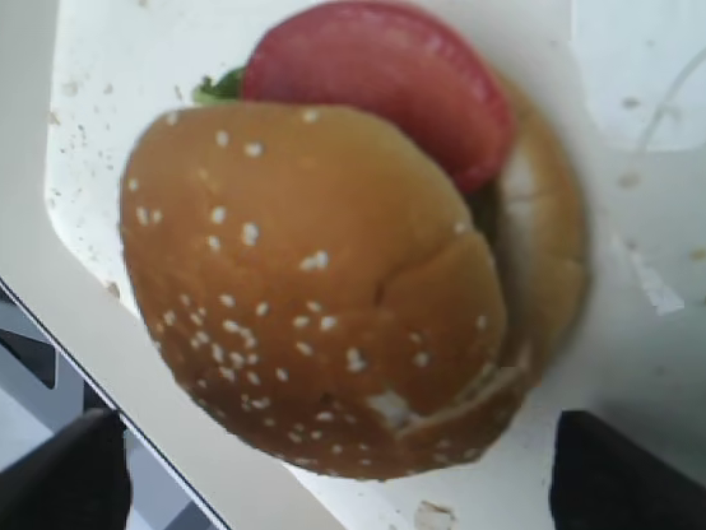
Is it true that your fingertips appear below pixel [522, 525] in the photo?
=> No
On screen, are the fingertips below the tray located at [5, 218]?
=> Yes
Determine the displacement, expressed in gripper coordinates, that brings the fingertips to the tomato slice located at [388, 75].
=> 0.8 cm right / 6.9 cm up / 1.2 cm forward
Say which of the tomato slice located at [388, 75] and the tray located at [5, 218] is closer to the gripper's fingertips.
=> The tomato slice
